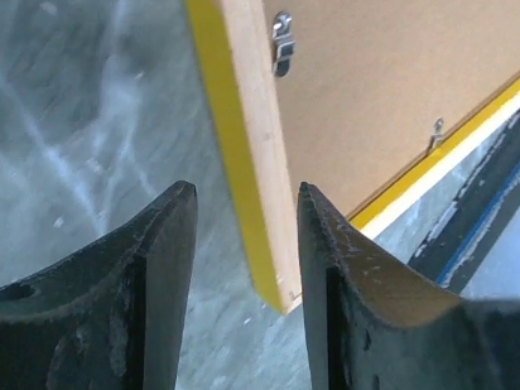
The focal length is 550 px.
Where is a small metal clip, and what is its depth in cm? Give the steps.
Position in the image: (282, 23)
Edge pixels: (283, 11), (283, 75)
Size in pixels = 75 − 11 = 64 px
Actual size ≈ 2.2 cm
Distance from the camera = focal length × actual size ÷ size in pixels = 550 × 2.2 ÷ 64 = 18.9 cm
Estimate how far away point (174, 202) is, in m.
0.122
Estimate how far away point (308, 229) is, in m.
0.111
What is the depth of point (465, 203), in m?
0.394
